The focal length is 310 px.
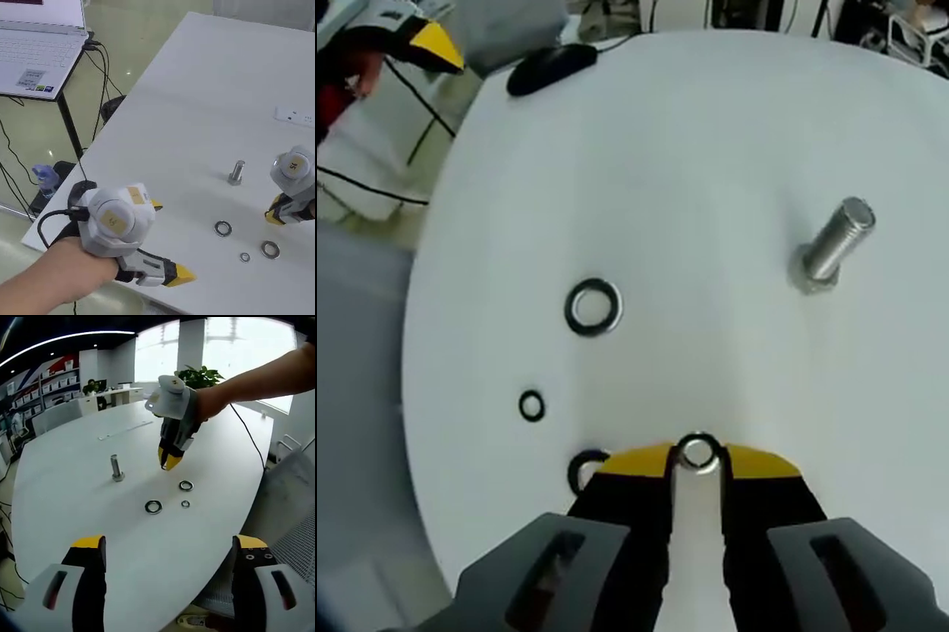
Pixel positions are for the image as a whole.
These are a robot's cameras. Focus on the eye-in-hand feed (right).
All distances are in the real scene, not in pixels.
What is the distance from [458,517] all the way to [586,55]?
436 mm

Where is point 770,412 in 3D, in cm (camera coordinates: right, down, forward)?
(7.1, 5.2, 14.6)

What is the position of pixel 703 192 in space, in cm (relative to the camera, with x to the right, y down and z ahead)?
(4.4, -8.1, 19.0)

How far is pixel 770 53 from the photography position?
0.788 feet

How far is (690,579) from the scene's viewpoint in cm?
12.6

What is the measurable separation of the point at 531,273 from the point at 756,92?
24.9 centimetres

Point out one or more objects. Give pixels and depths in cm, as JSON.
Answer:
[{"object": "bolt", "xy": [835, 242], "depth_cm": 11.7}, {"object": "small washer", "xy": [698, 455], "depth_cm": 11.7}]

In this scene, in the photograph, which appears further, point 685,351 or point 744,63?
point 744,63

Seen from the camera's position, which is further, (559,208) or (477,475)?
(559,208)

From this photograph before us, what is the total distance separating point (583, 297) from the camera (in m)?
0.181

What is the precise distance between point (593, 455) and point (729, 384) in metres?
0.082

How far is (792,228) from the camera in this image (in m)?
0.173

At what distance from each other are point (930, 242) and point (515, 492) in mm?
340

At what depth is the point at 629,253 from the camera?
0.185 m

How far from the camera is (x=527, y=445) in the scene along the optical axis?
16.3 cm

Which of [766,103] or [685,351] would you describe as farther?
[766,103]

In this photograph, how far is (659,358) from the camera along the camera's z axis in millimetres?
165

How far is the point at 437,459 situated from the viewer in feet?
0.559
